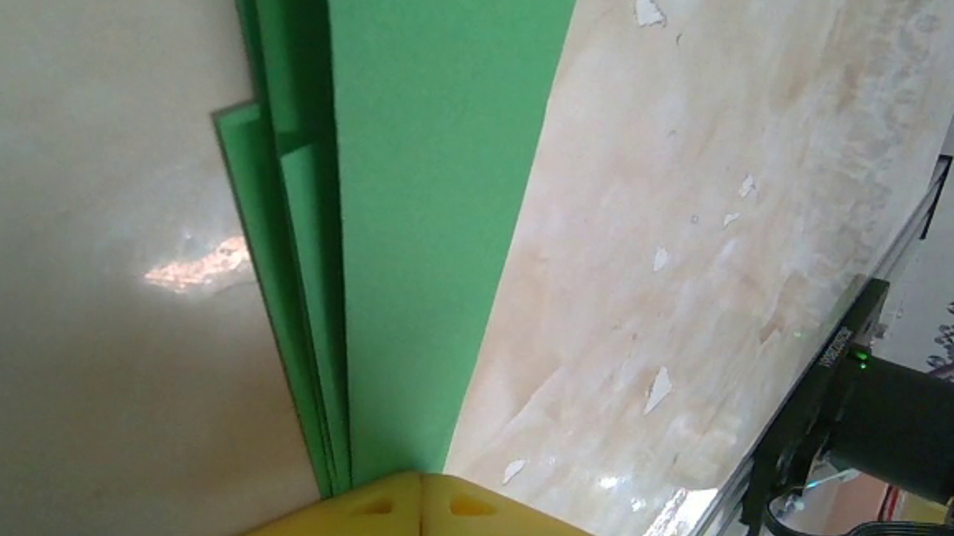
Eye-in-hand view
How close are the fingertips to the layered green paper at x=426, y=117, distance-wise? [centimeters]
5.6
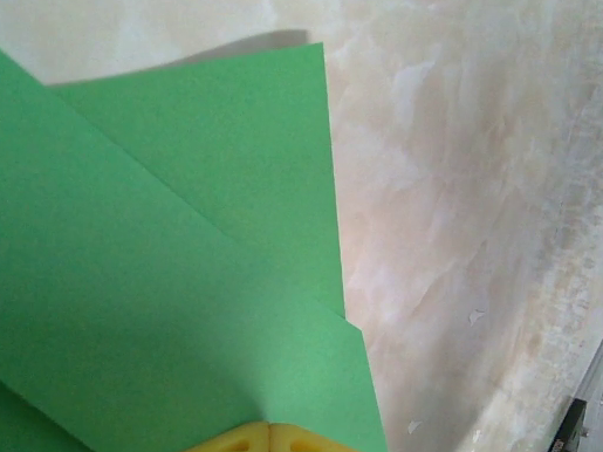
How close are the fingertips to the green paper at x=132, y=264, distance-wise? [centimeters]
5.1
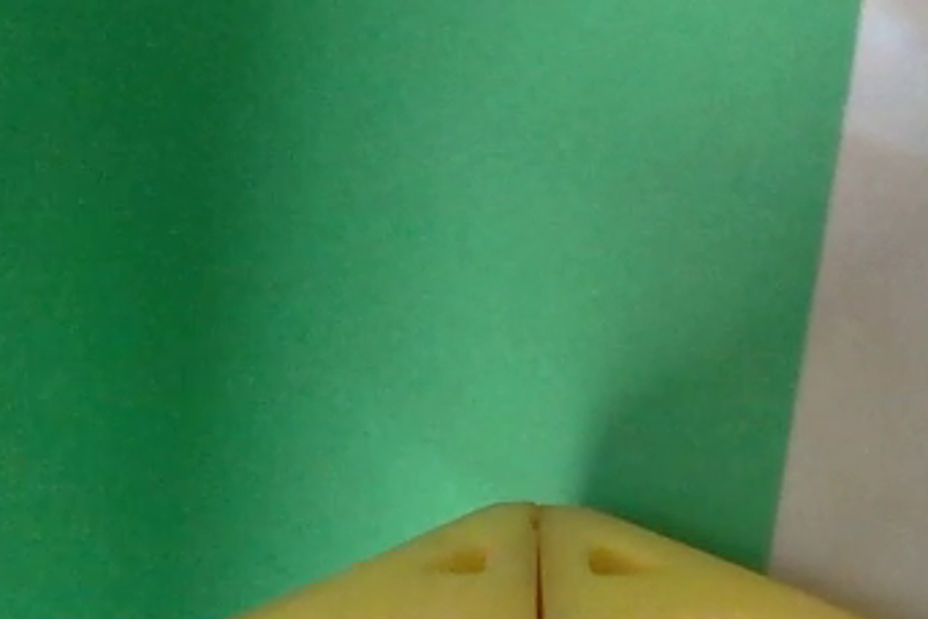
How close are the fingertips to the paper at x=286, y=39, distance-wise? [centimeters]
5.6
